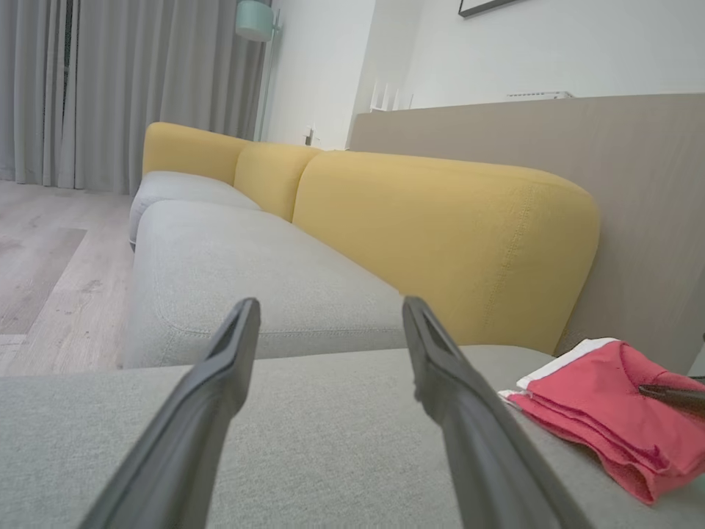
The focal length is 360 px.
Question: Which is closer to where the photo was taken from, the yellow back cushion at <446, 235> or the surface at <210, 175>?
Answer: the yellow back cushion at <446, 235>

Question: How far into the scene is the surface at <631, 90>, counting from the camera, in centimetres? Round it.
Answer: about 107 centimetres

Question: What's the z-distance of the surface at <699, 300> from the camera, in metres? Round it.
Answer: about 0.74 metres

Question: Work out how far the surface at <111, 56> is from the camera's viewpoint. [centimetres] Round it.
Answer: about 269 centimetres

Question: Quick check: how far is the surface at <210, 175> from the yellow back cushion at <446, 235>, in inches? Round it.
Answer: about 83 inches

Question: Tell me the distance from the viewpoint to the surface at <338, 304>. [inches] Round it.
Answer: about 26 inches

